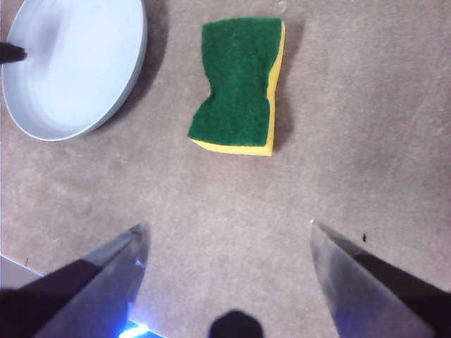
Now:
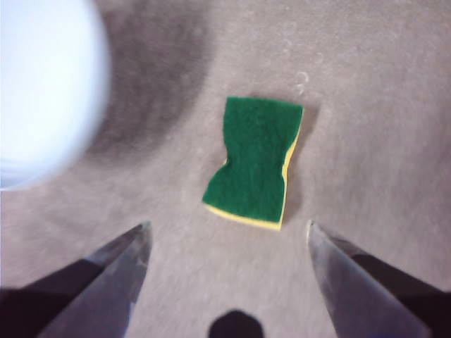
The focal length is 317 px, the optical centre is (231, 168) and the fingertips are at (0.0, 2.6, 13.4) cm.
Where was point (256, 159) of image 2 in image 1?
[237, 83]
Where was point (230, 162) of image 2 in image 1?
[213, 93]
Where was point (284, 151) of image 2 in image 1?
[266, 71]
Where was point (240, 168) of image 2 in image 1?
[222, 96]
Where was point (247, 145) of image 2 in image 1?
[227, 70]
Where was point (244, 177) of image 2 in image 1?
[227, 104]
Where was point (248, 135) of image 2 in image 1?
[226, 60]
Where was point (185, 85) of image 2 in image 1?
[165, 27]
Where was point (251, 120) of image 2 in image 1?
[227, 43]
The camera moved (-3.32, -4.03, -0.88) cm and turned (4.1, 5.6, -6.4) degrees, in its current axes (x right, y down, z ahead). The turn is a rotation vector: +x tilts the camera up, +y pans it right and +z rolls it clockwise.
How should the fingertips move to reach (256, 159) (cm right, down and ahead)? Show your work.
Same point in image 1: (237, 83)
Lens distortion: small
Without the rotation = (237, 83) rotated by (-4.1, -5.6, 6.4) degrees = (214, 106)
Parallax in y = 106 − 159 = -53 px
Pixels from centre = 106 − 168 = -62 px
Depth = (focal length × move down − pixels from centre × move ahead) / parallax = (317 × (-4.03) − (-62) × (-0.88)) / (-53) = (-1277.51 − 54.56) / (-53) = -1332.07 / (-53) = 25.1 cm
Right of the camera = (x − centre x) × depth / focal length = (256 − 231) × 25.1 / 317 = 2.0 cm
Down from the camera = (y − centre y) × depth / focal length = (159 − 168) × 25.1 / 317 = -0.7 cm
From the fingertips = (right, down, depth) − fingertips = (2.0, -0.7, 25.1) − (0.0, 2.6, 13.4) = (2.0, -3.3, 11.7) cm
Between the fingers? no
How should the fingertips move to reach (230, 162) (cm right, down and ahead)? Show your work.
Same point in image 1: (213, 93)
Lens distortion: small
Without the rotation = (213, 93) rotated by (-4.1, -5.6, 6.4) degrees = (189, 113)
Parallax in y = 113 − 162 = -49 px
Pixels from centre = 113 − 168 = -55 px
Depth = (focal length × move down − pixels from centre × move ahead) / parallax = (317 × (-4.03) − (-55) × (-0.88)) / (-49) = (-1277.51 − 48.4) / (-49) = -1325.91 / (-49) = 27.1 cm
Right of the camera = (x − centre x) × depth / focal length = (230 − 231) × 27.1 / 317 = -0.1 cm
Down from the camera = (y − centre y) × depth / focal length = (162 − 168) × 27.1 / 317 = -0.5 cm
From the fingertips = (right, down, depth) − fingertips = (-0.1, -0.5, 27.1) − (0.0, 2.6, 13.4) = (-0.1, -3.1, 13.7) cm
Between the fingers? no
